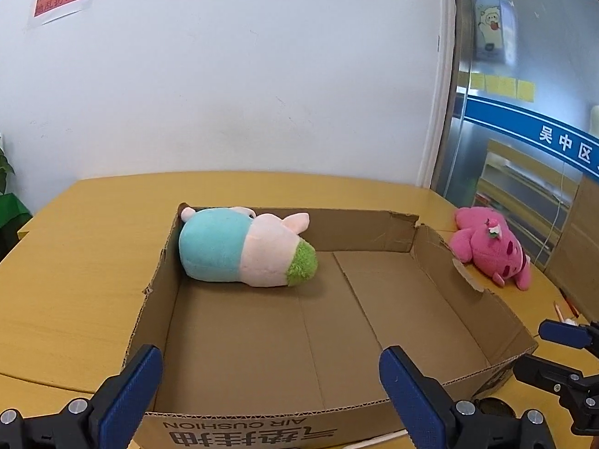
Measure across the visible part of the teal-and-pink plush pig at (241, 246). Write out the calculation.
Real span ≈ 17.5 cm
Opposite edges: (178, 241), (315, 252)
Span in pixels = √((315 - 178)² + (252 - 241)²) = 137 px
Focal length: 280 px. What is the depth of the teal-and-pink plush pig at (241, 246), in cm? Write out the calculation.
Depth = focal length · real span / span in pixels = 280 · 17.5 / 137 = 35.8 cm
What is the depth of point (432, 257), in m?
0.448
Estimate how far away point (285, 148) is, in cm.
88.5
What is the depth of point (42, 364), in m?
0.246
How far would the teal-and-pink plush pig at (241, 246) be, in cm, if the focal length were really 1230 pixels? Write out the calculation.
Depth = focal length · real span / span in pixels = 1230 · 17.5 / 137 = 157.1 cm
